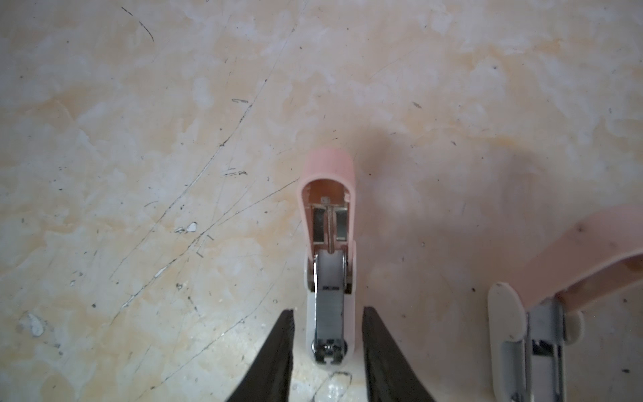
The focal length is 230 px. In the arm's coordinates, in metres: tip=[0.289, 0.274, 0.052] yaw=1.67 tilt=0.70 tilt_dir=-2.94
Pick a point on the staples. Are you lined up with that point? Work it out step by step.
Staples: at (328, 320)
Spot straight below the gripper: (327, 310)
Error right in the image ≈ 0.000 m
Error up in the image ≈ -0.005 m
Image right, in the arm's axes = (cos(yaw), sin(yaw)) = (cos(1.67), sin(1.67)) = (-0.099, 0.995)
Image up, in the arm's axes = (-sin(yaw), cos(yaw)) = (-0.995, -0.099)
Move = error right × image right + error up × image up = 0.000 × (-0.099, 0.995) + (-0.005) × (-0.995, -0.099) = (0.005, 0.000) m
Target = tip + move = (0.289, 0.274) + (0.005, 0.000) = (0.294, 0.274) m
Distance to move = √(0.005² + 0.000²) = 0.005 m
Lined up (within 0.02 m)? 0.005 < 0.02, so yes
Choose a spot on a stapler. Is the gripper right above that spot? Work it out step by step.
Stapler: at (328, 244)
Spot straight below the gripper: (327, 310)
Error right in the image ≈ 0.002 m
Error up in the image ≈ 0.032 m
Image right, in the arm's axes = (cos(yaw), sin(yaw)) = (cos(1.67), sin(1.67)) = (-0.099, 0.995)
Image up, in the arm's axes = (-sin(yaw), cos(yaw)) = (-0.995, -0.099)
Move = error right × image right + error up × image up = 0.002 × (-0.099, 0.995) + 0.032 × (-0.995, -0.099) = (-0.032, -0.001) m
Target = tip + move = (0.289, 0.274) + (-0.032, -0.001) = (0.257, 0.273) m
Distance to move = √((-0.032)² + (-0.001)²) = 0.032 m
Lined up (within 0.02 m)? 0.032 ≥ 0.02, so no
